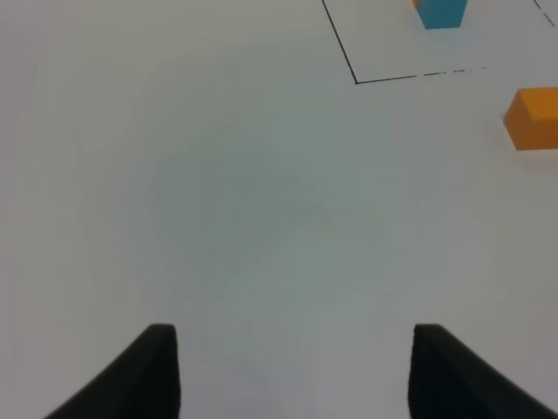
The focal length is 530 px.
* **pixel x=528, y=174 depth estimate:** 370 mm
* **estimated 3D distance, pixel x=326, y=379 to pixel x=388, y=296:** 62 mm
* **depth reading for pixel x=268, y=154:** 385 mm
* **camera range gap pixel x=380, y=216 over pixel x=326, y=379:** 70 mm
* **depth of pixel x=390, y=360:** 281 mm
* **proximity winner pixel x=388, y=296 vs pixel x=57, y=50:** Pixel x=388, y=296
